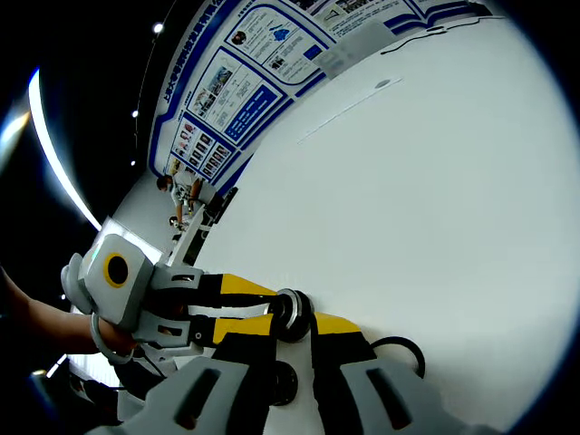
Estimate depth: the held wheel at (290, 313). -> About 13.0 cm
Estimate depth: the spot at (449, 224). -> About 9.2 cm
Estimate depth: the spot at (197, 100). -> About 203.0 cm
Estimate depth: the spot at (424, 358). -> About 6.2 cm
